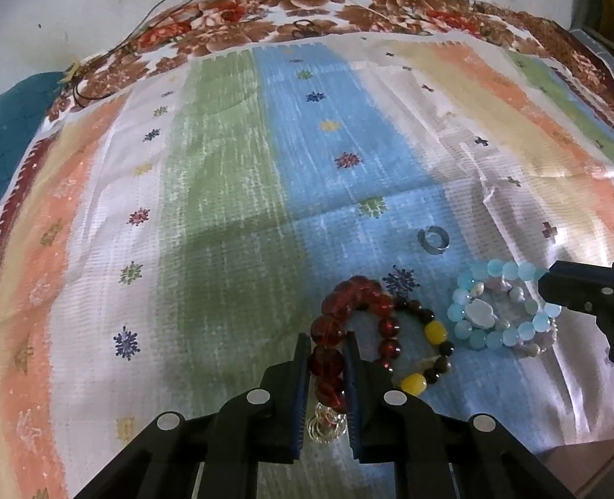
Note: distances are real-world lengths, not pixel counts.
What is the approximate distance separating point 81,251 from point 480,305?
0.322m

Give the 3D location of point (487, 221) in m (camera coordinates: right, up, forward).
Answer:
(0.135, 0.023, 0.189)

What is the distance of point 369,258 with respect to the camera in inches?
7.32

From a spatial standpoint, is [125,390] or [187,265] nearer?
[125,390]

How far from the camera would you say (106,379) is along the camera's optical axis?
0.147 meters

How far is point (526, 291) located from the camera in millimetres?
157

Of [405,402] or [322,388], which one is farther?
[322,388]

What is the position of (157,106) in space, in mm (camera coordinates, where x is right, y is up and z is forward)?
(-207, 199, 328)

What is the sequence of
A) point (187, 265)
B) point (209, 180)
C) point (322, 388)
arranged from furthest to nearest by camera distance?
point (209, 180), point (187, 265), point (322, 388)

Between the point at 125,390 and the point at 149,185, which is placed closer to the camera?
the point at 125,390

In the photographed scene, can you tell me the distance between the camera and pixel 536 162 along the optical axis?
0.736 ft

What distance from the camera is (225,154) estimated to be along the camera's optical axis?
25.4 centimetres

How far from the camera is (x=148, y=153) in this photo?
26.9 cm

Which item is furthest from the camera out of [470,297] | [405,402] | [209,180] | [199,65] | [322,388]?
[199,65]

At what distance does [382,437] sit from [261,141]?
256 millimetres

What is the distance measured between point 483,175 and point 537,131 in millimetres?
169

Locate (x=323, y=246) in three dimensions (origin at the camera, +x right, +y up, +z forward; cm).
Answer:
(1.1, 0.2, 19.4)

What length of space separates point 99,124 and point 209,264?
0.362m

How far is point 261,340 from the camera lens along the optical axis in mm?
164

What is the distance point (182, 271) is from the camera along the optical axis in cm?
19.2

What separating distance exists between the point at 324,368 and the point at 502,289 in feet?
0.438

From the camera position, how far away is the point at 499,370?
0.136 metres

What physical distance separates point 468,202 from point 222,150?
0.720 feet
